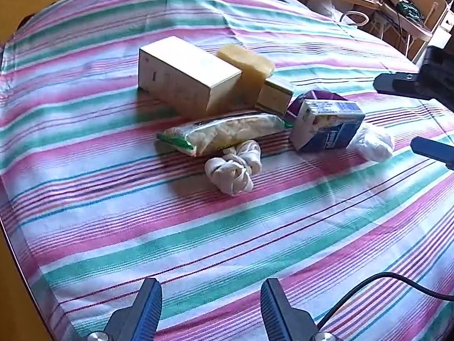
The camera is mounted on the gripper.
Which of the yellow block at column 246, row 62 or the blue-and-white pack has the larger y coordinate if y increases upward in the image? the yellow block
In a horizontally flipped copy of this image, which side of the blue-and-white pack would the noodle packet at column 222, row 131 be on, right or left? right
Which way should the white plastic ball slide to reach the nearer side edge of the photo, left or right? right
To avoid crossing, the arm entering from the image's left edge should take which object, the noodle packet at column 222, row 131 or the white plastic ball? the noodle packet
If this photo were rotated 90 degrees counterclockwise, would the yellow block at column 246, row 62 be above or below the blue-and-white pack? below
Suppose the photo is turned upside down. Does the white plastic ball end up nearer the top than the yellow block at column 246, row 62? yes
